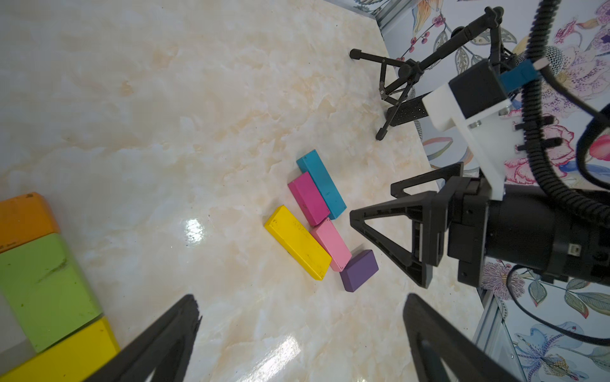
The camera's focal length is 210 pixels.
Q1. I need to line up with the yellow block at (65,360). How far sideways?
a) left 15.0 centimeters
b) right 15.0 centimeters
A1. a) left 15.0 centimeters

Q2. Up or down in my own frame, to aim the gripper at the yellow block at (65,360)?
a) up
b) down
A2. b) down

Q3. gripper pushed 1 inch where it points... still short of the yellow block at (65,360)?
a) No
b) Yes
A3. a) No

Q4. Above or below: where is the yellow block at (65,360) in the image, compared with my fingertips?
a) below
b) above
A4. a) below

